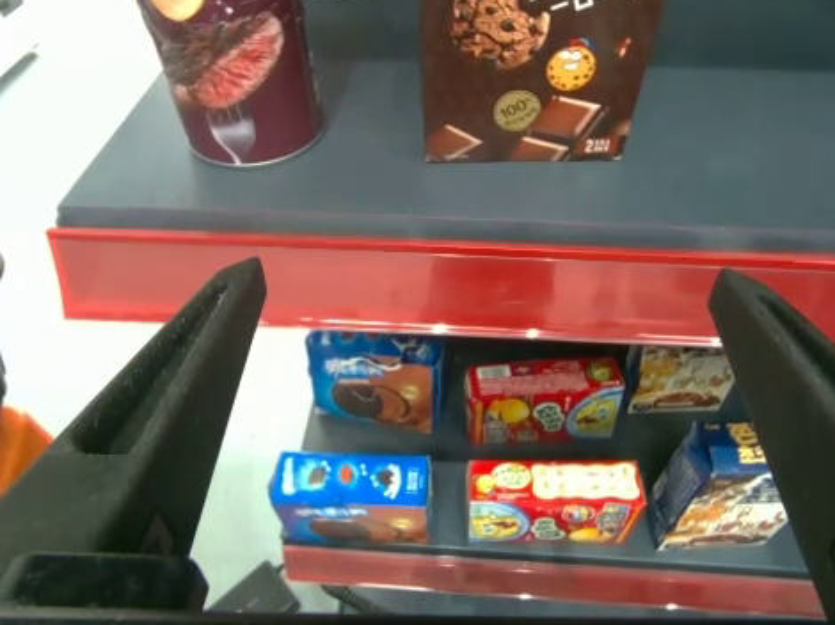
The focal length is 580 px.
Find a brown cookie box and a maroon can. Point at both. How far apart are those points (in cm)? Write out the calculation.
Brown cookie box: at (517, 109), depth ≈ 23.4 cm
Maroon can: at (230, 34), depth ≈ 21.2 cm
Difference in the image plane ≈ 11.1 cm
Depth difference = 23.4 - 21.2 = 2.2 cm
Straight-line distance = √(difference in the image plane² + depth difference²) = √(11.1² + 2.2²) = 11.3 cm
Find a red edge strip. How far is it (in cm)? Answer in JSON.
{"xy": [569, 583], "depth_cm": 51.3}
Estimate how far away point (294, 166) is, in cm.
25.5
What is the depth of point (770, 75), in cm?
29.3
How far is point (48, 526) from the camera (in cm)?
6.7
